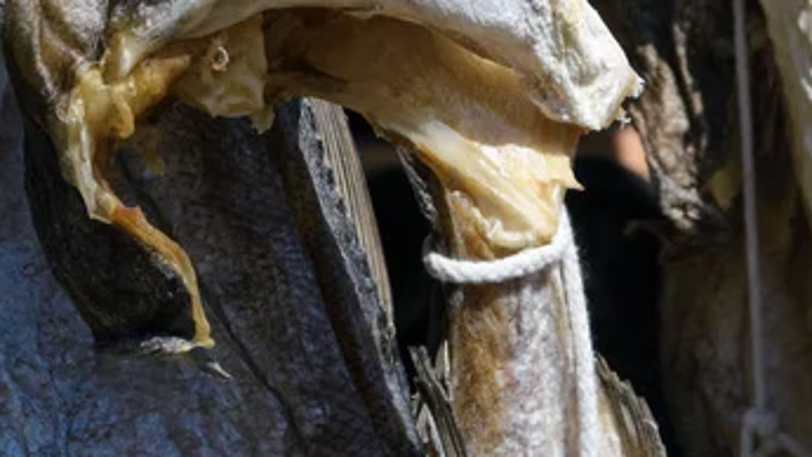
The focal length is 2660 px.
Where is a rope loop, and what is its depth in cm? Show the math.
Location: (502, 265)
Edges: (429, 274), (563, 250)
Span in pixels = √((563 - 429)² + (274 - 250)²) = 136 px
Real span ≈ 2.9 cm
Depth = focal length · real span / span in pixels = 2660 · 2.9 / 136 = 56.7 cm
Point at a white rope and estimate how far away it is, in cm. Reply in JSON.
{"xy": [759, 413], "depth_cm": 68.2}
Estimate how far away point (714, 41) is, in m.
0.69
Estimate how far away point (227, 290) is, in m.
0.59
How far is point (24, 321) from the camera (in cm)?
58.8
